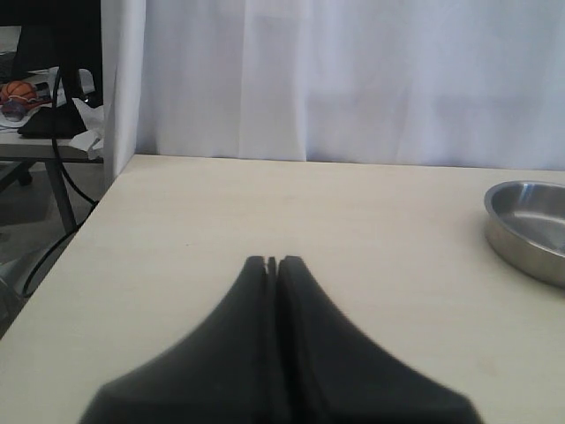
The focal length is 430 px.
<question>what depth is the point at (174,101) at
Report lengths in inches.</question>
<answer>26.4 in</answer>
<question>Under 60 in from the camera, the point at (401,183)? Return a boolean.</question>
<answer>True</answer>
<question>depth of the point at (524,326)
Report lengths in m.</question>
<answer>0.381 m</answer>
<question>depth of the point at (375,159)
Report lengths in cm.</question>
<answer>70.5 cm</answer>
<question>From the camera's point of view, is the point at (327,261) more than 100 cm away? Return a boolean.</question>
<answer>False</answer>
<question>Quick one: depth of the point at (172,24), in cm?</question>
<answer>61.8 cm</answer>
